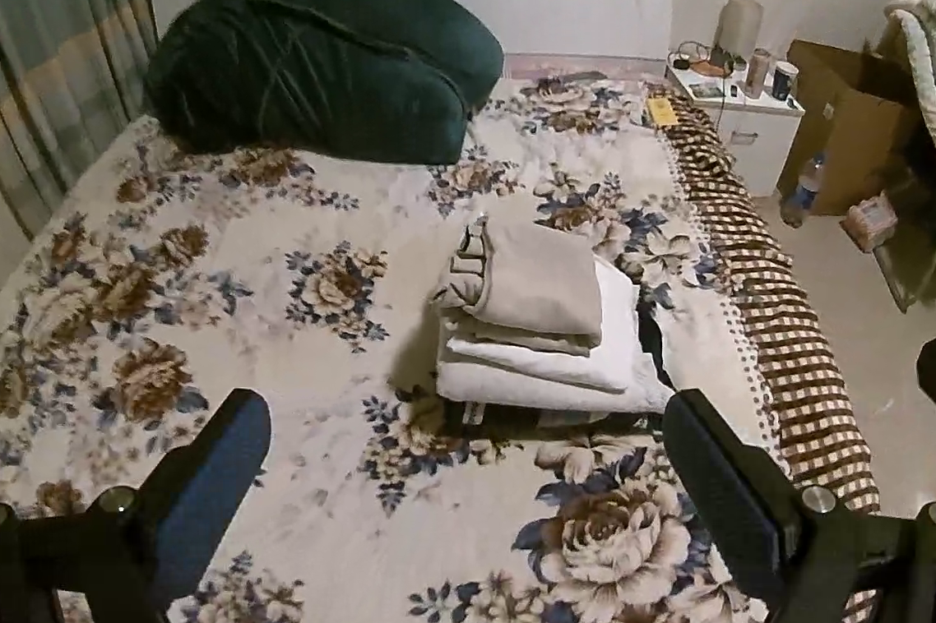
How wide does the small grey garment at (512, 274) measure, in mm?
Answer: About 178mm
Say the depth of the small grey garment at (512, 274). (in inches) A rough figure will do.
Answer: About 22in
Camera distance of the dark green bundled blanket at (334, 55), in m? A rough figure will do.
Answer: About 1.10m
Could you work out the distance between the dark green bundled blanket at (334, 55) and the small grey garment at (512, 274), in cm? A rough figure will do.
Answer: About 81cm
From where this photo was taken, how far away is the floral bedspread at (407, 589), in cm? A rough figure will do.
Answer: About 50cm
